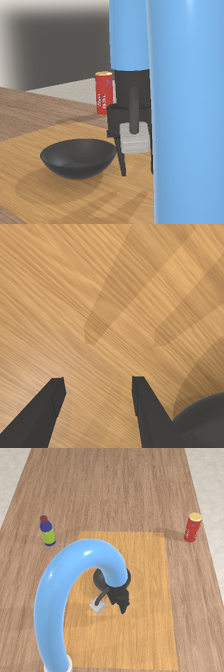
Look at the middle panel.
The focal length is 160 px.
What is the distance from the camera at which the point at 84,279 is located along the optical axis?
0.10 m

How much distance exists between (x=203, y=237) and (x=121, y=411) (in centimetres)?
14.4

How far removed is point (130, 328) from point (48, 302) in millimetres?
59

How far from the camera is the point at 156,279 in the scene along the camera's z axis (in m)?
0.10

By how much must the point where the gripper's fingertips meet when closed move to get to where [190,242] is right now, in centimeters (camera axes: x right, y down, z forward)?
(5.3, -8.6, -1.4)

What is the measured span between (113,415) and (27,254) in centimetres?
14.5

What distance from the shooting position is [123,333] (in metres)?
0.11

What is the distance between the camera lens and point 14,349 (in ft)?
0.40

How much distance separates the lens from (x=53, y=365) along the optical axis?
4.99 inches

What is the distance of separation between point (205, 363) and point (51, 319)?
0.12 m

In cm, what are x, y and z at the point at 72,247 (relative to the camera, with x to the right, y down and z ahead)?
(-2.4, -5.2, 9.2)

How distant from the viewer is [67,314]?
109 millimetres

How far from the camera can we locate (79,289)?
0.10 m

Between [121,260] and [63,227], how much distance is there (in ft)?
0.12

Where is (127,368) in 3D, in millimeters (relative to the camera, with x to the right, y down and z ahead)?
(12, 26, 126)

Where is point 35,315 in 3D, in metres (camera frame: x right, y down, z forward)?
(-0.054, -0.014, 0.110)

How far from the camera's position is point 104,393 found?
137mm

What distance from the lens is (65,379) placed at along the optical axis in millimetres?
132

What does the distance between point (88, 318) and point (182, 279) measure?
6.6 cm
